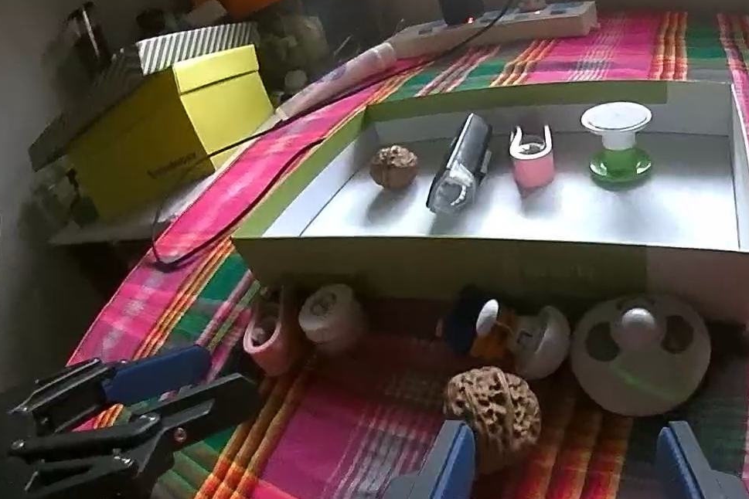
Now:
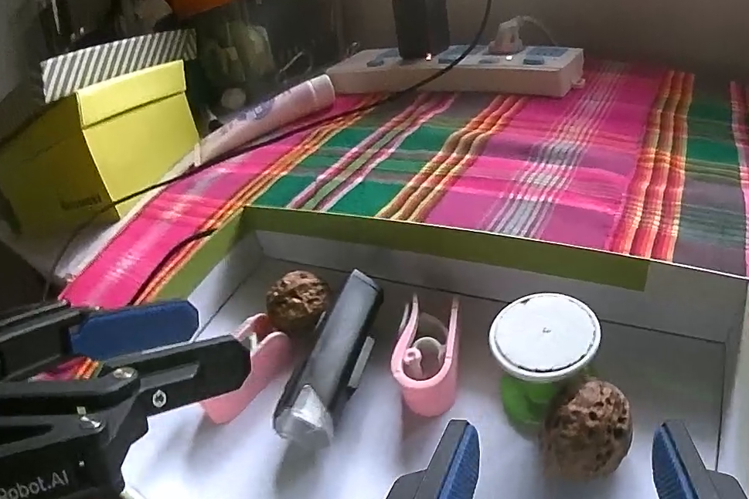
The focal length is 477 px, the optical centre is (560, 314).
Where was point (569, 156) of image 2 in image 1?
[600, 65]
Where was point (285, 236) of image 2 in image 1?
[402, 121]
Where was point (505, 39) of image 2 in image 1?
out of view
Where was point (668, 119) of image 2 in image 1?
[670, 39]
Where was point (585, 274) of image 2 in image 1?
[629, 98]
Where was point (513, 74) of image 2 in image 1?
[544, 22]
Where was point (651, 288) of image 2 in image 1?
[672, 101]
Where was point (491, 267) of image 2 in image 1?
[566, 106]
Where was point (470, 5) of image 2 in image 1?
out of view
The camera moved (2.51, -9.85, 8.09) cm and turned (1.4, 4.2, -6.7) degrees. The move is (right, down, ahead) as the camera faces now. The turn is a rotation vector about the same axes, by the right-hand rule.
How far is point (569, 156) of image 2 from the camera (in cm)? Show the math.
Match in image 1: (600, 65)
Lens distortion: too large to triangulate
Depth ≈ 28.8 cm
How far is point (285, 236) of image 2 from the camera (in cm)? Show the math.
Match in image 1: (402, 121)
Lens distortion: too large to triangulate
Depth ≈ 20.9 cm
